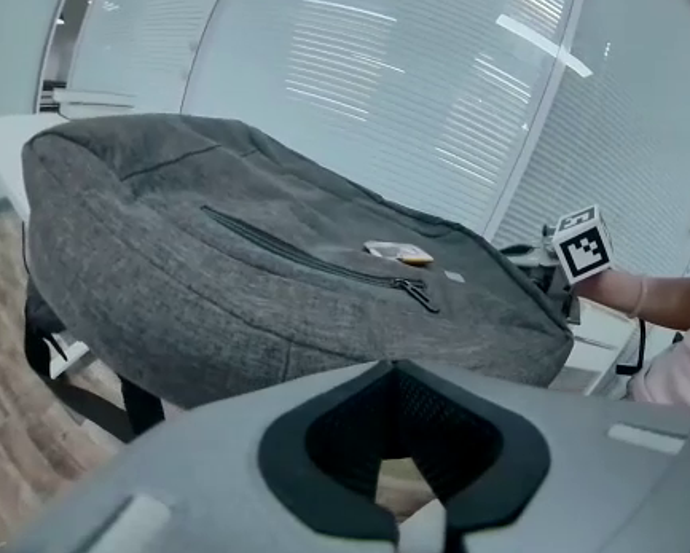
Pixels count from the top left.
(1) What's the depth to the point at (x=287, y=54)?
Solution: 540 millimeters
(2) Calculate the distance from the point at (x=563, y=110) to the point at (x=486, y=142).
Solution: 283 millimeters
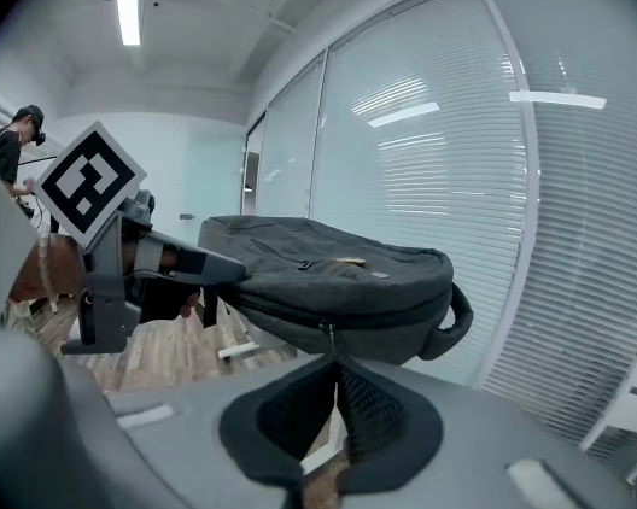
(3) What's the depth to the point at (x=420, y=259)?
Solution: 292 millimeters
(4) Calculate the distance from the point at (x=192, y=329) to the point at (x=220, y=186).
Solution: 2116 millimeters
